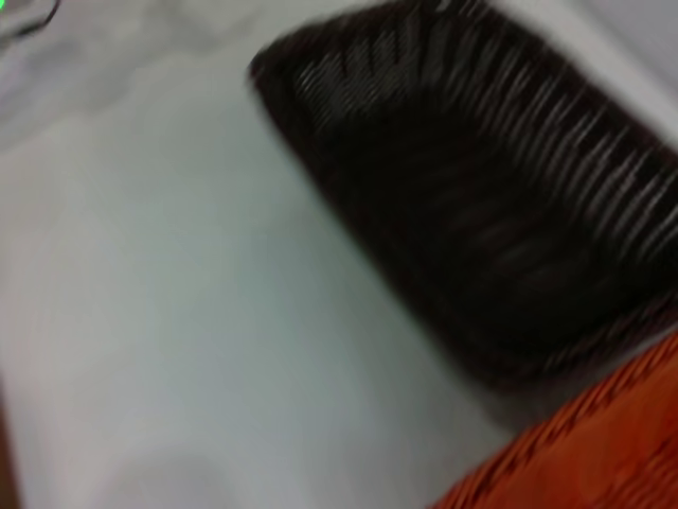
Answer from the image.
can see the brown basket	true
